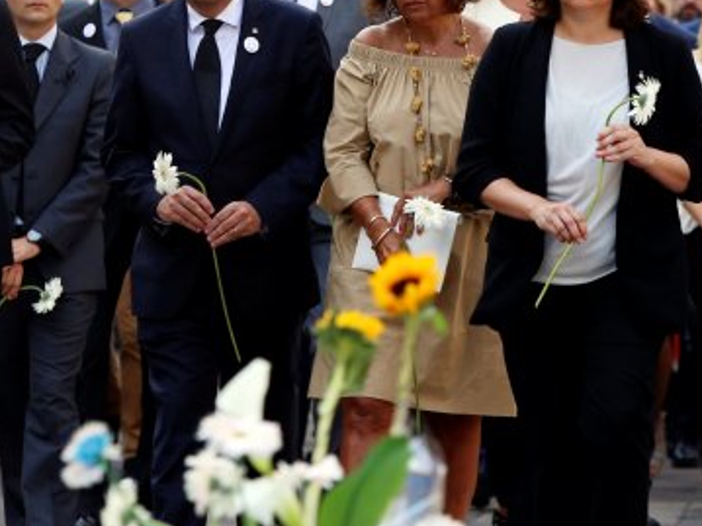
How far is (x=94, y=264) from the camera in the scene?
65.7 feet

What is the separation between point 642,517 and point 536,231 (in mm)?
959

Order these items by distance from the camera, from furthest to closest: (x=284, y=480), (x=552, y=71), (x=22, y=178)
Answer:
(x=22, y=178) > (x=552, y=71) > (x=284, y=480)

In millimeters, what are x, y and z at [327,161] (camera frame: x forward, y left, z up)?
(17096, 77, 332)

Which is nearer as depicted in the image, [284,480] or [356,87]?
[284,480]

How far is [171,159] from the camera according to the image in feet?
55.4

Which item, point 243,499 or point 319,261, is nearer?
point 243,499

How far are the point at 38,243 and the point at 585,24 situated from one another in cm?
411

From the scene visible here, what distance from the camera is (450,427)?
1742 centimetres

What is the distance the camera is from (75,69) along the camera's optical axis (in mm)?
20182

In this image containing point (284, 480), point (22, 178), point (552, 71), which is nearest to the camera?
point (284, 480)

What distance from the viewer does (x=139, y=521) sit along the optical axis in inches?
308

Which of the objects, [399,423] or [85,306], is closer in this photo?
[399,423]

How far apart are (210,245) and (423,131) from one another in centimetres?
82

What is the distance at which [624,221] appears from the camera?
622 inches

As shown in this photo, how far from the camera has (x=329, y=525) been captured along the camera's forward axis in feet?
23.9

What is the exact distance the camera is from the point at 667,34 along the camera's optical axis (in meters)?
16.1

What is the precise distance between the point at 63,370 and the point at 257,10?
3.30m

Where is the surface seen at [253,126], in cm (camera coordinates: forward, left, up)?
(1696, 32, 44)

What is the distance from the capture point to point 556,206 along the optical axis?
15.4 metres

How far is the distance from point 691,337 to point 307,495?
670 inches

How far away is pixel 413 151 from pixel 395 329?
0.58 m

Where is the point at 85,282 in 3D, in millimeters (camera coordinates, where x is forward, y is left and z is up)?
(19945, 1013, -74)
